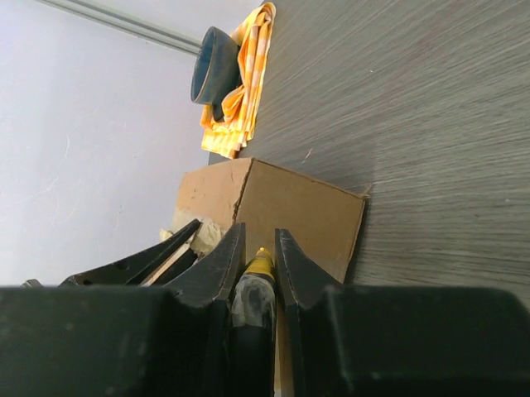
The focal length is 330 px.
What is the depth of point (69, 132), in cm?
69.0
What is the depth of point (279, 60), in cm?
48.0
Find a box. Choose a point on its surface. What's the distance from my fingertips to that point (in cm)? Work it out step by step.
Where the fingertips would meet: at (260, 237), depth ≈ 14.9 cm
Box: at (266, 196), depth ≈ 22.8 cm
Ahead = object depth - fingertip depth = 22.8 - 14.9 = 7.9 cm
Right of the fingertips ≈ 0.3 cm
Down from the fingertips ≈ -1.9 cm
Total distance = √(ahead² + right² + down²) = √(7.9² + 0.3² + (-1.9)²) = 8.1 cm
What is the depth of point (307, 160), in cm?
36.3
